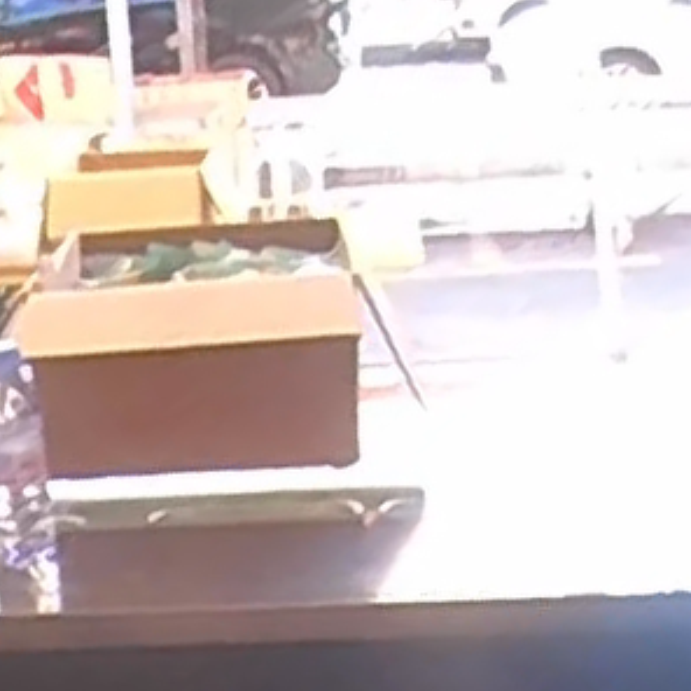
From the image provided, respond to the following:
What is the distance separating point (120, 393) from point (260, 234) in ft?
1.255

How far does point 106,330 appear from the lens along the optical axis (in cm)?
144.3

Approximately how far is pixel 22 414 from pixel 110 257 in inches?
22.16

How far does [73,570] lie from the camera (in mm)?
1287

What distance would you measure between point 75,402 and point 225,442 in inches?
6.20

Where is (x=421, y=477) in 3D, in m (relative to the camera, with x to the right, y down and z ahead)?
(0.127, 0.221, 2.569)

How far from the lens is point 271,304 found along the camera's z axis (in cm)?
141.9

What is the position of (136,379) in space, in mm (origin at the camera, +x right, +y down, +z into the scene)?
(-199, 32, 1450)

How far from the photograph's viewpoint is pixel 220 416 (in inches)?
57.33

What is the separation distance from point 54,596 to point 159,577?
3.68 inches

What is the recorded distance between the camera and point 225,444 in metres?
1.487

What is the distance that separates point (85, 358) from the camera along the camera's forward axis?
56.72 inches

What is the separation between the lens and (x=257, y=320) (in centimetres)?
141.4

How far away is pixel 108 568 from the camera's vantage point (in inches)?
50.95

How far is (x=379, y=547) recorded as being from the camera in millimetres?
1378

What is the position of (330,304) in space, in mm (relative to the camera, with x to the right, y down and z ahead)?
(-14, -36, 1389)
